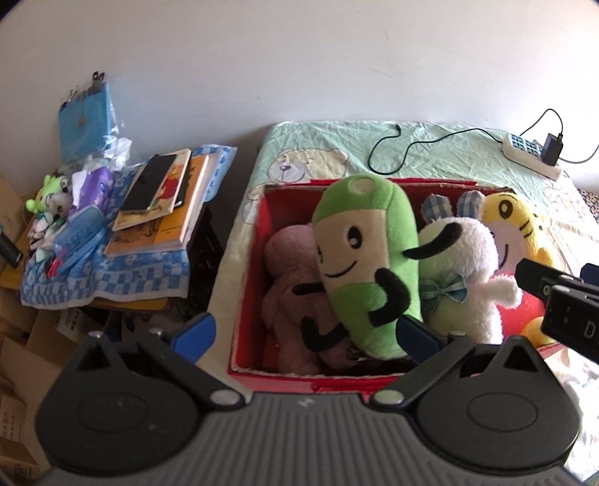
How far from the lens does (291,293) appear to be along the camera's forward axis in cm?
23.2

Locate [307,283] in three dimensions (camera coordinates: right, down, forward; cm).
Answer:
(-0.1, 2.7, 22.0)

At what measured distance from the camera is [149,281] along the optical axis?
39.1 centimetres

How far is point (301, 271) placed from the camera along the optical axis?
242mm

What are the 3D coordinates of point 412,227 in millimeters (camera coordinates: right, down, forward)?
(68, -14, 173)

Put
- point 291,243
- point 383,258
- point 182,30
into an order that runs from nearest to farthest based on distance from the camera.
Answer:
1. point 383,258
2. point 291,243
3. point 182,30

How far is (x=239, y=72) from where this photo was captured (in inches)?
20.84

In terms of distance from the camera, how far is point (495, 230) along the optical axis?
21.8 centimetres

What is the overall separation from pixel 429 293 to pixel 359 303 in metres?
0.071

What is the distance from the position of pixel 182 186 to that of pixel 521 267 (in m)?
0.528

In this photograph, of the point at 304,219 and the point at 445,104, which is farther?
the point at 445,104

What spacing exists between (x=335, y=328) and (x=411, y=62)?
0.594 metres

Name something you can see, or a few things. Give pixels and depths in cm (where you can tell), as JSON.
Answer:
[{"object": "blue checked cloth", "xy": [112, 277], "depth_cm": 39.8}, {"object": "small green toy", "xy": [49, 194]}, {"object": "white rabbit", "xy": [461, 254], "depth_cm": 17.9}, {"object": "phone", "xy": [150, 183], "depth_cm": 47.9}, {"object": "yellow tiger", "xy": [513, 224], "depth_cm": 20.6}, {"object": "red box", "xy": [300, 382], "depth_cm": 16.6}]

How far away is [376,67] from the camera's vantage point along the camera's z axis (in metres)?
0.508

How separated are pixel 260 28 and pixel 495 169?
581 millimetres

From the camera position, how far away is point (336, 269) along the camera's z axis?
177 millimetres

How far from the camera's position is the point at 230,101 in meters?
0.589

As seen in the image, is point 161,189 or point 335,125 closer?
point 161,189
